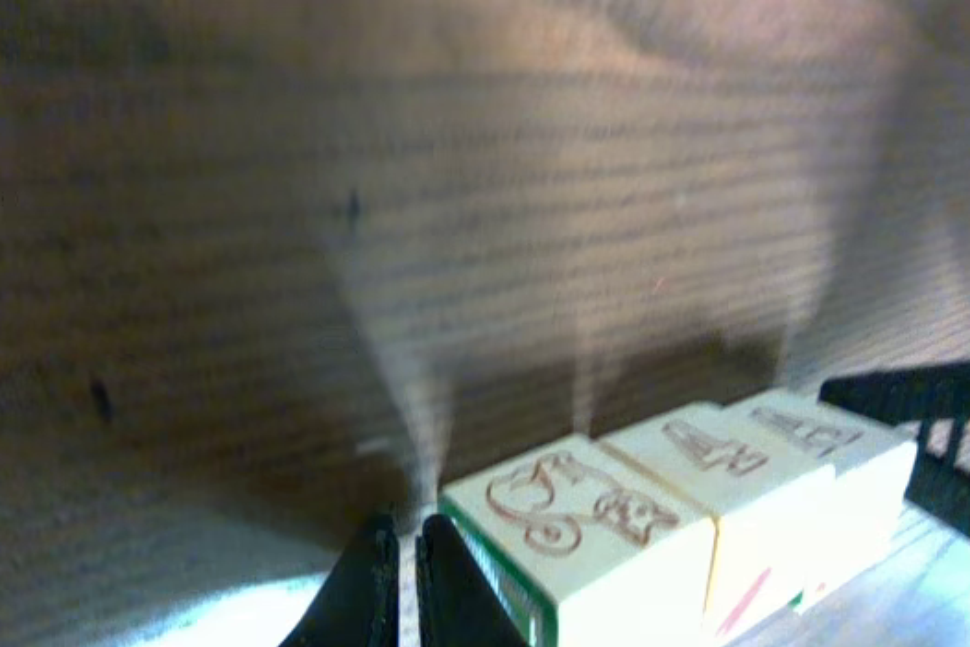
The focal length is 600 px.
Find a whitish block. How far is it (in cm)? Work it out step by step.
Location: (869, 450)
Endpoints: (810, 398), (873, 562)
Size in pixels = sqrt((873 - 810)**2 + (562 - 398)**2) = 176 px
True size ~ 3.6 cm
Depth = focal length * true size / size in pixels = 600 * 3.6 / 176 = 12.3 cm
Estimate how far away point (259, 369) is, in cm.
7.9
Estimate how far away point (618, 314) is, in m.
0.110
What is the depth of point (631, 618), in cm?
8.8
